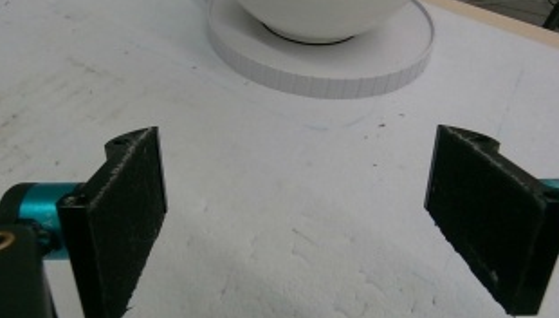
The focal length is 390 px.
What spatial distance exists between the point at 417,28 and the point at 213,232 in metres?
0.216

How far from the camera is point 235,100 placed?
0.786 ft

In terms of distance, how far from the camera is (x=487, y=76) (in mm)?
278

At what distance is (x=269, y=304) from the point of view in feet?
0.510

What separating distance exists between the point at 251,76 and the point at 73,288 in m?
0.159

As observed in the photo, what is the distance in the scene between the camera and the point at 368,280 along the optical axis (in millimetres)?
166

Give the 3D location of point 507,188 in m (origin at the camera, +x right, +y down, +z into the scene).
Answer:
(0.048, 0.006, 0.084)

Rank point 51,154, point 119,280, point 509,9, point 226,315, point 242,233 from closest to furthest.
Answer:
point 119,280, point 226,315, point 242,233, point 51,154, point 509,9

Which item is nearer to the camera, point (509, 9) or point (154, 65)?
point (154, 65)

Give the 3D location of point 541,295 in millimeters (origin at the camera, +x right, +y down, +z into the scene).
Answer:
(54, 28, 81)

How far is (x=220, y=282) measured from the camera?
16.0 cm

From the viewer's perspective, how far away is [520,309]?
0.270 feet

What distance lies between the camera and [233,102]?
0.239 metres

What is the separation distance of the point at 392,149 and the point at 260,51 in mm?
104

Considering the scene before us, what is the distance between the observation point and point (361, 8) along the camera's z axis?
8.79 inches

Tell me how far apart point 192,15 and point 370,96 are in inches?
6.05

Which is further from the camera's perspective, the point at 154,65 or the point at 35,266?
the point at 154,65

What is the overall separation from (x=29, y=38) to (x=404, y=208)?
27.0cm

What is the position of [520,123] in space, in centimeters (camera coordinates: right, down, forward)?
(14.7, -2.1, 24.5)

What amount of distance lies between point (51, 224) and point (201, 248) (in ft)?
0.318

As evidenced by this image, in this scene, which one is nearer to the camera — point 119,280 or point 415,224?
point 119,280

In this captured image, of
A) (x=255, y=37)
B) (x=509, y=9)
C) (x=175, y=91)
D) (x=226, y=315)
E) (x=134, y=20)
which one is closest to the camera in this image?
(x=226, y=315)

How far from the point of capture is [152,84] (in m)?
0.244
